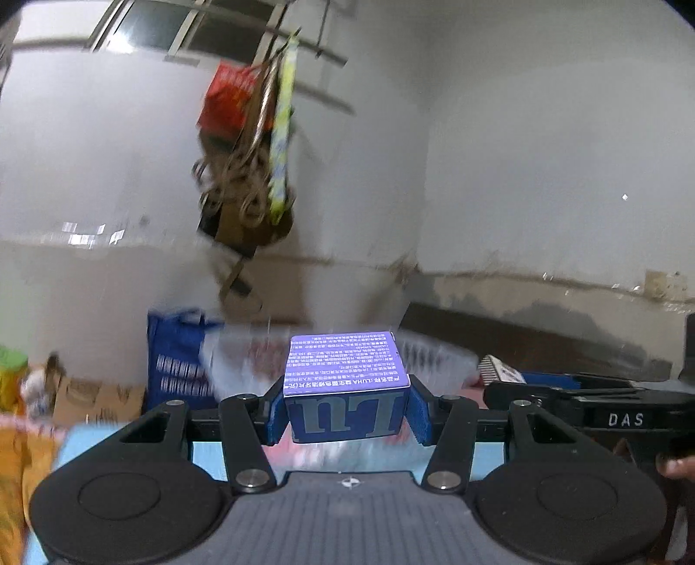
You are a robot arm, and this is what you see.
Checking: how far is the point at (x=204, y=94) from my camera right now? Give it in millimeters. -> That's 877 mm.
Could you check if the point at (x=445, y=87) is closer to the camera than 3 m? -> Yep.
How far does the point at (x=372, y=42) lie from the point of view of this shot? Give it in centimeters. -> That's 121.3 cm.
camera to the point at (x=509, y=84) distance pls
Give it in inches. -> Looks like 43.4 in.
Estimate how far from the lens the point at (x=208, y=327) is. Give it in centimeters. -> The camera is 98.6 cm from the point at (x=208, y=327).
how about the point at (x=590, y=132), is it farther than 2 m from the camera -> Nope.
